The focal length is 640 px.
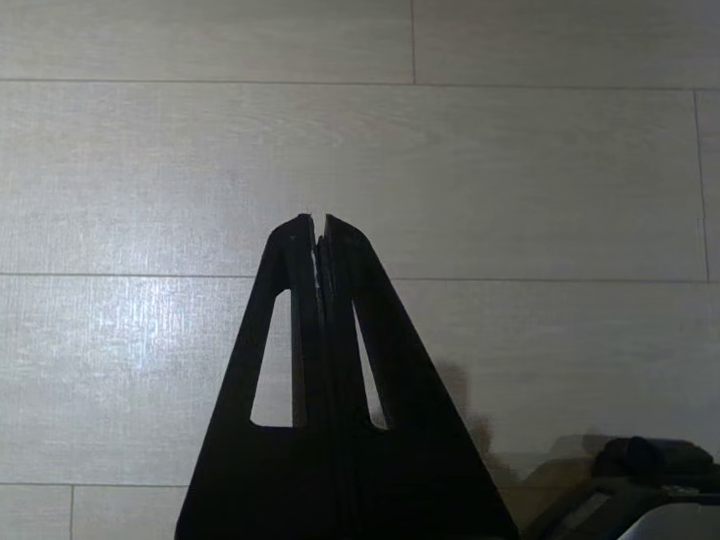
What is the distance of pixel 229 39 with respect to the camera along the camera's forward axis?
24.74 inches

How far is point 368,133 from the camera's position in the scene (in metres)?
0.641

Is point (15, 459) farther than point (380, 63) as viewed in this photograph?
No

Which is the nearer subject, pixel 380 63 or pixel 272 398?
pixel 272 398

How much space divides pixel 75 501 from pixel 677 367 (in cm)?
58.4

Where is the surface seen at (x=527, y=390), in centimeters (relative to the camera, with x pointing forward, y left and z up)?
(63.8, -15.6, -11.4)

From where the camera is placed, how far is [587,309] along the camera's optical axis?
65.7 centimetres

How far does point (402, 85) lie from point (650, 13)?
269 millimetres

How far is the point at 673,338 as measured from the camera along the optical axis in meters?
0.666

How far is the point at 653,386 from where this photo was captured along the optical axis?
65.8 centimetres

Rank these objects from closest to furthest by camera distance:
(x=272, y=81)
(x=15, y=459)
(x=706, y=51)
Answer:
(x=15, y=459) → (x=272, y=81) → (x=706, y=51)

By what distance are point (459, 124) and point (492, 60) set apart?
76 mm

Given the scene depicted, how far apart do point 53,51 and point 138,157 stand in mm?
141

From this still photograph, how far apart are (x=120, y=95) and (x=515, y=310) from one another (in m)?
0.441

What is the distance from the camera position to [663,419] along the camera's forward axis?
0.655 m

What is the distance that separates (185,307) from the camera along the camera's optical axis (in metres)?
0.593

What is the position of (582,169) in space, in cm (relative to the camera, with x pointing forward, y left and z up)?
(67.2, -21.7, 10.1)

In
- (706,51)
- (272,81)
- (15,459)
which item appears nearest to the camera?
(15,459)

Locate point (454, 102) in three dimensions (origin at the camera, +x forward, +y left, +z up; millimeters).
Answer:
(659, -91, 169)

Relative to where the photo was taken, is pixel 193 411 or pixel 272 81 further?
pixel 272 81

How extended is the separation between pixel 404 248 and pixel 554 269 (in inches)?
5.82

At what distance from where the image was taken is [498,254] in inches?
25.56

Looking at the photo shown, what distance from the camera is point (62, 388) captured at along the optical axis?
22.24 inches
